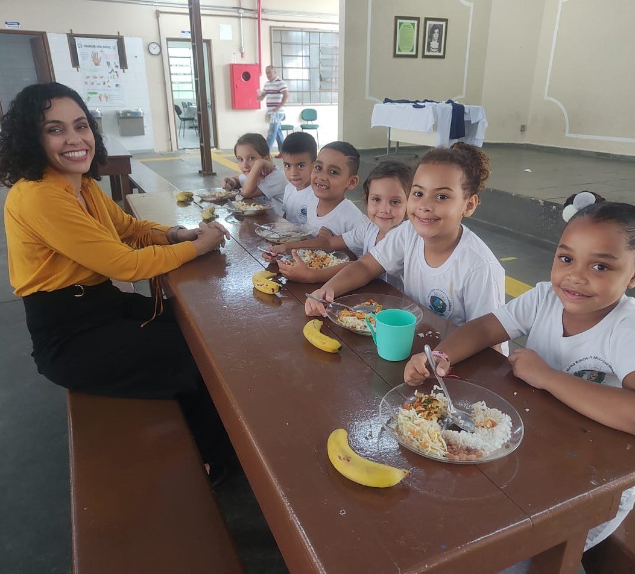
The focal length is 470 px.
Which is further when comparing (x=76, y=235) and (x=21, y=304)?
(x=21, y=304)

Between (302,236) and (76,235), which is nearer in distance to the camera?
(76,235)

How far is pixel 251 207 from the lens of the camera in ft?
8.84

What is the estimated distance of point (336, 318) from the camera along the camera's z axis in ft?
4.41

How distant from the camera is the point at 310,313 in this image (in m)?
1.37

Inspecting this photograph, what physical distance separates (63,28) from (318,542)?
37.3ft

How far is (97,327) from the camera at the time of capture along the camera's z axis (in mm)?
1705

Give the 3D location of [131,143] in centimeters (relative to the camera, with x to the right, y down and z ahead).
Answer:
(-410, -316, 1041)

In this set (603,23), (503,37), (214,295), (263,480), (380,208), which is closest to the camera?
(263,480)

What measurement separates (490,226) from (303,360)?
14.9 ft

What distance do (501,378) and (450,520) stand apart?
452mm

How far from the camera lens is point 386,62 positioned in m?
7.85

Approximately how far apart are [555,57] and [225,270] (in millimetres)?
7828

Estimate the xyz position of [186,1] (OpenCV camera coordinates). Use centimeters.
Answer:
(-275, -601, 997)

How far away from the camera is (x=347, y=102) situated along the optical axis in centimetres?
780

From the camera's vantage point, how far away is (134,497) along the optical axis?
3.69 feet

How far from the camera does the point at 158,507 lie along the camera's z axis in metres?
1.10

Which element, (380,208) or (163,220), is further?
(163,220)

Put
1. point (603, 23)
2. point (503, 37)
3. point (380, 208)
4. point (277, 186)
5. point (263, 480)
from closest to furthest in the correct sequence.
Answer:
point (263, 480) < point (380, 208) < point (277, 186) < point (603, 23) < point (503, 37)

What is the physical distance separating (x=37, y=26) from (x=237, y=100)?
4033 mm

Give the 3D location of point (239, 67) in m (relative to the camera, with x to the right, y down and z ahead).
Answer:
(-1.75, -4.91, 10.58)

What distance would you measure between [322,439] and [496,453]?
304 millimetres

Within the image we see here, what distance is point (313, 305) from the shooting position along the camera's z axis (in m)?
1.37
